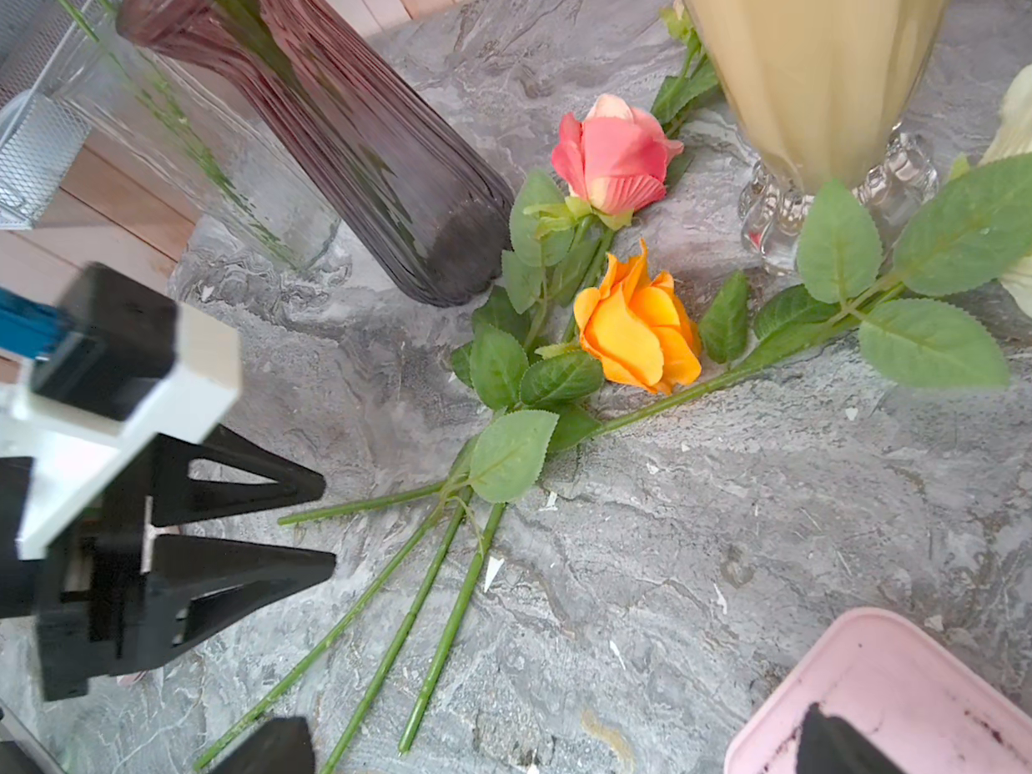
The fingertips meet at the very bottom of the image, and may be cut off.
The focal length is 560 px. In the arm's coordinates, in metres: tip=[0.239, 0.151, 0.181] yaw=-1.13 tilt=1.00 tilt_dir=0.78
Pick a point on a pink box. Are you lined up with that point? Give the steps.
Pink box: pixel (1003, 756)
Where the gripper would land if lowered vertically: (741, 732)
Offset right in the picture: about 0.079 m
Offset up in the picture: about -0.005 m
Picture right, in the arm's axes = (cos(yaw), sin(yaw)) = (cos(-1.13), sin(-1.13)) = (0.427, -0.904)
Picture up, in the arm's axes = (-sin(yaw), cos(yaw)) = (0.904, 0.427)
Move = offset right * picture right + offset up * picture up = 0.079 * (0.427, -0.904) + (-0.005) * (0.904, 0.427) = (0.029, -0.074) m
Target = tip + move = (0.239, 0.151) + (0.029, -0.074) = (0.268, 0.077) m
Length of the move = sqrt(0.029^2 + (-0.074)^2) = 0.079 m
Lined up (within 0.02 m)? 0.079 >= 0.02, so no
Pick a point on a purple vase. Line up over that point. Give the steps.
Purple vase: pixel (354, 149)
Where the gripper would land if lowered vertically: (741, 732)
Offset right in the picture: about -0.152 m
Offset up in the picture: about 0.268 m
Picture right, in the arm's axes = (cos(yaw), sin(yaw)) = (cos(-1.13), sin(-1.13)) = (0.427, -0.904)
Picture up, in the arm's axes = (-sin(yaw), cos(yaw)) = (0.904, 0.427)
Move = offset right * picture right + offset up * picture up = -0.152 * (0.427, -0.904) + 0.268 * (0.904, 0.427) = (0.177, 0.252) m
Target = tip + move = (0.239, 0.151) + (0.177, 0.252) = (0.416, 0.403) m
Length of the move = sqrt(0.177^2 + 0.252^2) = 0.308 m
Lined up before moving (within 0.02 m)? 0.308 >= 0.02, so no
